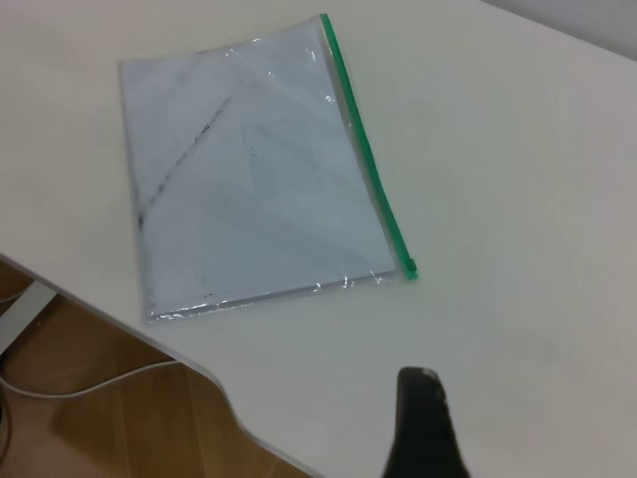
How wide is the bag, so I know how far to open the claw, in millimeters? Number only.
238

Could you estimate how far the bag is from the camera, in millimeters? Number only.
589

